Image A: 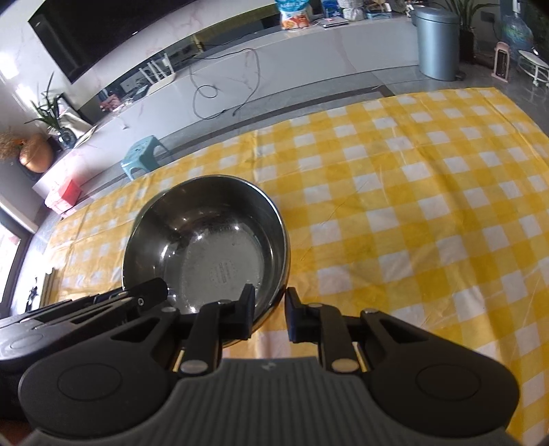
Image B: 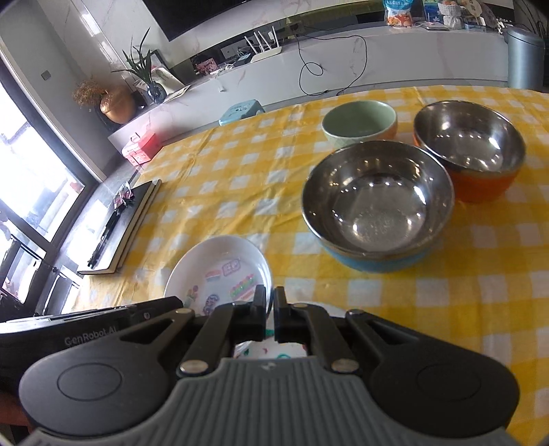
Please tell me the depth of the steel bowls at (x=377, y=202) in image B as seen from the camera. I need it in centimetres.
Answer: 21.2
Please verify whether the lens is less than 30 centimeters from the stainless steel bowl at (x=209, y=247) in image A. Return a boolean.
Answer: True
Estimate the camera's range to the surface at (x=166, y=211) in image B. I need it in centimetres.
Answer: 41.6
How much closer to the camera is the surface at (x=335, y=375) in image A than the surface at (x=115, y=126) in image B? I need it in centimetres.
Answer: 179.1
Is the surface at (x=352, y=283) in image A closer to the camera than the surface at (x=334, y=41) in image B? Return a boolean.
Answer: True
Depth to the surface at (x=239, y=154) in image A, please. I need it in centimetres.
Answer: 39.3
